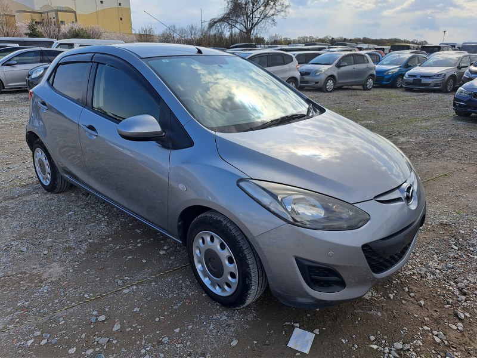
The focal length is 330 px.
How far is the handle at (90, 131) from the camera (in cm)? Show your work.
Endpoints: (82, 124), (95, 137)
Physical span ≈ 14.5 cm
Span in pixels = √((95 - 82)² + (137 - 124)²) = 18 px
Distance from the camera = focal length × physical span / span in pixels = 330 × 14.5 / 18 = 265.8 cm
